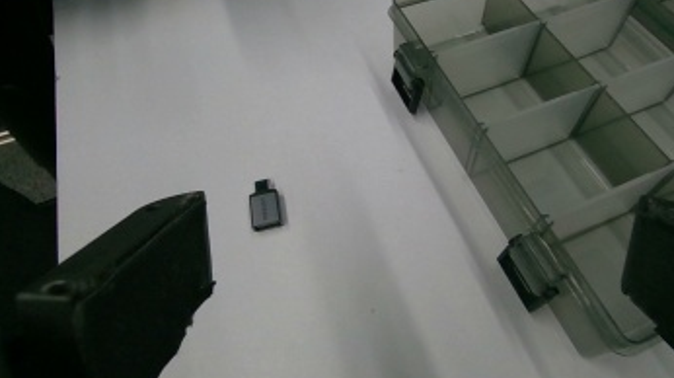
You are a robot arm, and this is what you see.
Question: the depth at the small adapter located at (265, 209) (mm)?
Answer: 207 mm

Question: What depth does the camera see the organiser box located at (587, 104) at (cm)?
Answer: 20.1 cm

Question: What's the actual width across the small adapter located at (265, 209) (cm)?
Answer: 1.5 cm

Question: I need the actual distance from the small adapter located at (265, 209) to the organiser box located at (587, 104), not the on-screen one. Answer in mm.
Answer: 163 mm

